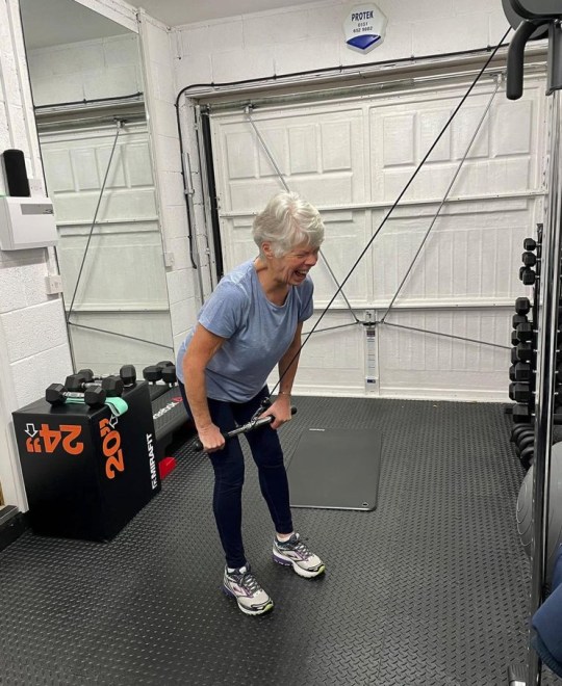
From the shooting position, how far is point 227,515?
1.84 meters

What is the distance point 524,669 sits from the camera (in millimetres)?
1533

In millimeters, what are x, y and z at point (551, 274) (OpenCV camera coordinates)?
(516, -130, 1015)

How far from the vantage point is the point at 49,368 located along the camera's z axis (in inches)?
101

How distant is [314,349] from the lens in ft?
13.3

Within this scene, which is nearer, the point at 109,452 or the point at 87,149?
the point at 109,452

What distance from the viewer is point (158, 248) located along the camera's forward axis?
3598mm

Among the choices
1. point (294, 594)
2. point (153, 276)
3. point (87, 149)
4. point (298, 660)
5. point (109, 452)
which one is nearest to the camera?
point (298, 660)

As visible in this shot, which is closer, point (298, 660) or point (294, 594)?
point (298, 660)

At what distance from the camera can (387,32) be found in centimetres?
331

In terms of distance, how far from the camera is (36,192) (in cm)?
246

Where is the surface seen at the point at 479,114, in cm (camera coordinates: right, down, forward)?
(125, -144, 335)

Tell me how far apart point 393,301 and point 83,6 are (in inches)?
102

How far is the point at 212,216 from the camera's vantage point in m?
4.01

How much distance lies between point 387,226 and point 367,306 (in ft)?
1.89

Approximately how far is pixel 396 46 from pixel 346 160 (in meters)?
0.74

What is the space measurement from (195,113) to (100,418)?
8.35 feet

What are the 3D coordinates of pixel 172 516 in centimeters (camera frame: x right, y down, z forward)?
(-51, 82, 251)

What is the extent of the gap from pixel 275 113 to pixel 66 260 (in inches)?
72.4

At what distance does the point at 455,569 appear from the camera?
6.66 feet

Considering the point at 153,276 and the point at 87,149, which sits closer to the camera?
the point at 87,149

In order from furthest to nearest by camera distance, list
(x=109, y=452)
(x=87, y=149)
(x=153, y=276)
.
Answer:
(x=153, y=276) → (x=87, y=149) → (x=109, y=452)

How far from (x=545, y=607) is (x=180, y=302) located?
11.0ft
